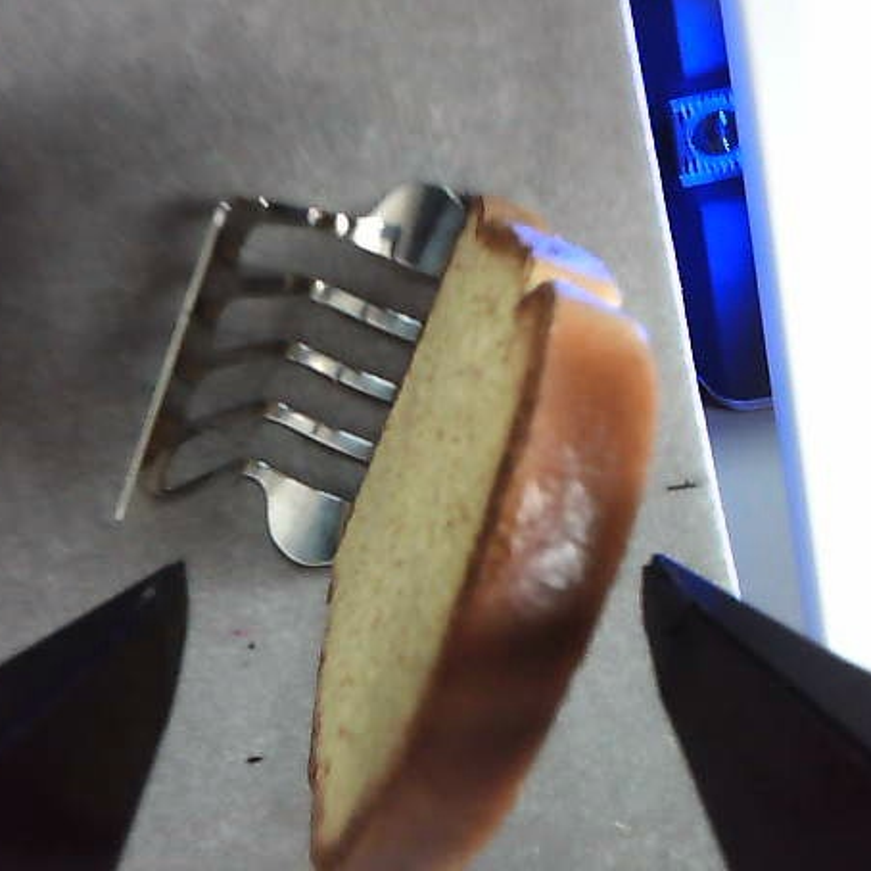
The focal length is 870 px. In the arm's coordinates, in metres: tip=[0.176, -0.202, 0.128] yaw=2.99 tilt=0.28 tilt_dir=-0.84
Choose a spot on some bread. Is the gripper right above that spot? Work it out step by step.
Bread: pixel (459, 547)
Spot straight below the gripper: (415, 587)
Offset right in the image ≈ 0.010 m
Offset up in the image ≈ 0.014 m
Image right, in the arm's axes = (cos(yaw), sin(yaw)) = (cos(2.99), sin(2.99)) = (-0.989, 0.151)
Image up, in the arm's axes = (-sin(yaw), cos(yaw)) = (-0.151, -0.989)
Move = offset right × image right + offset up × image up = 0.010 × (-0.989, 0.151) + 0.014 × (-0.151, -0.989) = (-0.012, -0.012) m
Target = tip + move = (0.176, -0.202) + (-0.012, -0.012) = (0.164, -0.214) m
Distance to move = √((-0.012)² + (-0.012)²) = 0.017 m
Lined up (within 0.02 m)? 0.017 < 0.02, so yes
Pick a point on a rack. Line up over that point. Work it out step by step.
Rack: pixel (321, 430)
Spot straight below the gripper: (415, 587)
Offset right in the image ≈ -0.054 m
Offset up in the image ≈ -0.001 m
Image right, in the arm's axes = (cos(yaw), sin(yaw)) = (cos(2.99), sin(2.99)) = (-0.989, 0.151)
Image up, in the arm's axes = (-sin(yaw), cos(yaw)) = (-0.151, -0.989)
Move = offset right × image right + offset up × image up = -0.054 × (-0.989, 0.151) + (-0.001) × (-0.151, -0.989) = (0.054, -0.007) m
Target = tip + move = (0.176, -0.202) + (0.054, -0.007) = (0.230, -0.209) m
Distance to move = √(0.054² + (-0.007)²) = 0.054 m
Already lined up (within 0.02 m)? 0.054 ≥ 0.02, so no
